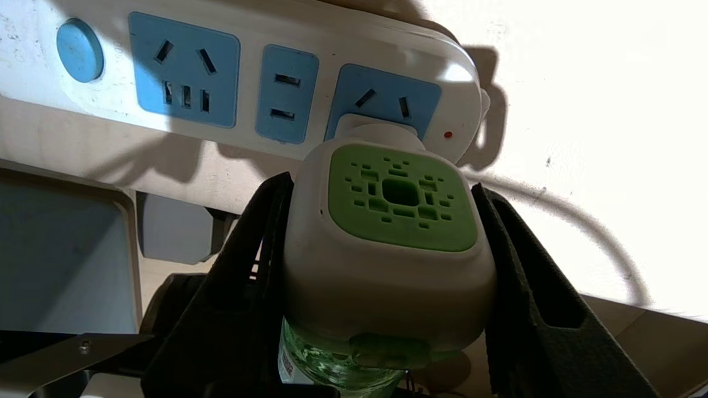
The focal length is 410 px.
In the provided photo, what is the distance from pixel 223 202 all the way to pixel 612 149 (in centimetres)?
19.2

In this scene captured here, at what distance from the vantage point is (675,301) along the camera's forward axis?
25.9 centimetres

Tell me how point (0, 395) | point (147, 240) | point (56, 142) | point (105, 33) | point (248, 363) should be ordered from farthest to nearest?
point (147, 240) > point (0, 395) > point (56, 142) > point (105, 33) > point (248, 363)

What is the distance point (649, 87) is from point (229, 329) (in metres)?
0.190

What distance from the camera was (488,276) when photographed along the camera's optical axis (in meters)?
0.084

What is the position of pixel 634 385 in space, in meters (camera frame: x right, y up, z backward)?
(0.045, -0.030, -0.065)

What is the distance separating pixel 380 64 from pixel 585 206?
5.88 inches

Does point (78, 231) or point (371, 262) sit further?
point (78, 231)

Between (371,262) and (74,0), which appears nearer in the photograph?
(371,262)

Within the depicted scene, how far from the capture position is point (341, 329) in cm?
8.1

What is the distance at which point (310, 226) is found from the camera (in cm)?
8.1

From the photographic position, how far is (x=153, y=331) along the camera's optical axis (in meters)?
0.383

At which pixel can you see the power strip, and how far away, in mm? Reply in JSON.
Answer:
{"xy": [131, 88], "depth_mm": 129}

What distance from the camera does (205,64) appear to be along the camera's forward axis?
0.403 feet

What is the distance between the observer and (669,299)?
0.847 ft

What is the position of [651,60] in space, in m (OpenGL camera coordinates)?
(0.119, 0.055, -0.164)

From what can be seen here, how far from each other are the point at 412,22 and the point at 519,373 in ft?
0.415

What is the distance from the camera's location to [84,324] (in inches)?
38.82
